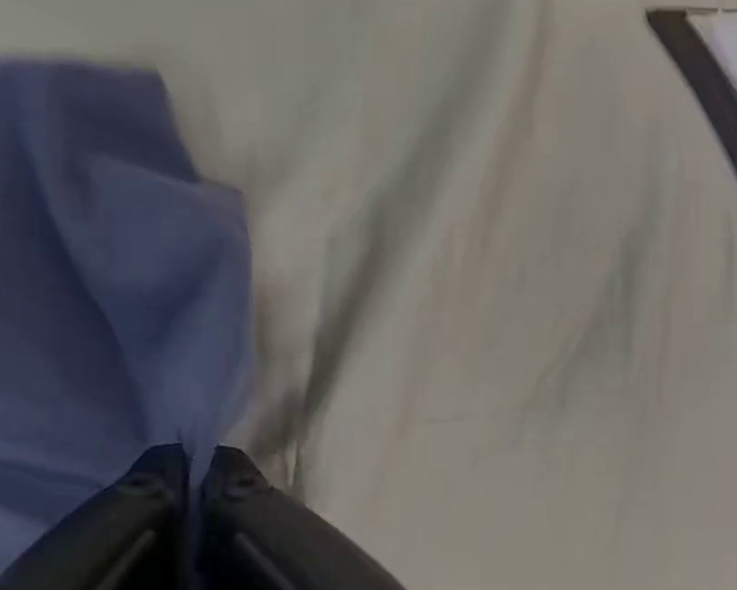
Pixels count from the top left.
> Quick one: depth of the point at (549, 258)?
17.7 cm.
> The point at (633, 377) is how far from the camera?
17.5 cm or so.
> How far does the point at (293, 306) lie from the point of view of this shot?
Looks like 15.4 cm.
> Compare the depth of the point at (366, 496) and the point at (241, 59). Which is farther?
The point at (241, 59), I'd say.
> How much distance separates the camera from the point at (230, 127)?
16.2 cm, roughly.
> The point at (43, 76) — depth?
I'd say 13.9 cm.
